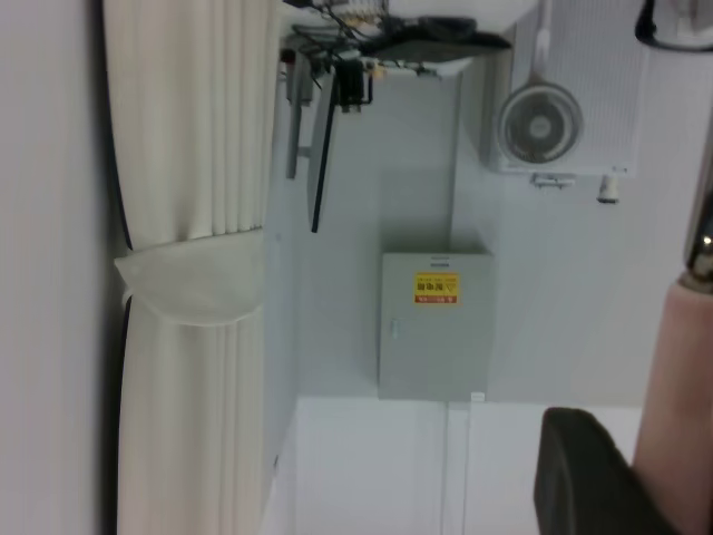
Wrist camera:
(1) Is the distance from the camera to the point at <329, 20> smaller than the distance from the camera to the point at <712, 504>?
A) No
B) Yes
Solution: A)
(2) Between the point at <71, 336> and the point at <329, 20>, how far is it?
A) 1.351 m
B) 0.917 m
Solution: B)
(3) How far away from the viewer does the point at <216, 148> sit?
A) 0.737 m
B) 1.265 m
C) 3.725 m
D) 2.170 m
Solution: A)
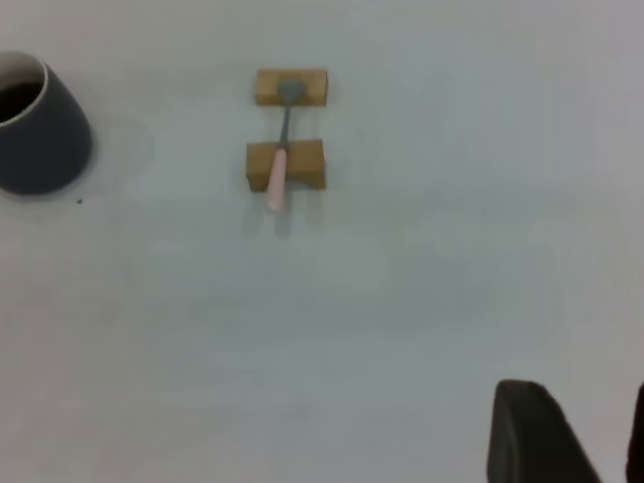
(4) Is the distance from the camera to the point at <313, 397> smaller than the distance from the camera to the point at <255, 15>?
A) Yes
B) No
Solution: A)
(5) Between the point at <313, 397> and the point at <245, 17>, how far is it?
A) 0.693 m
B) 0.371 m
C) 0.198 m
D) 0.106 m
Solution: B)
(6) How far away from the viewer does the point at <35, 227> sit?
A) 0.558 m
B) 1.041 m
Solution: A)
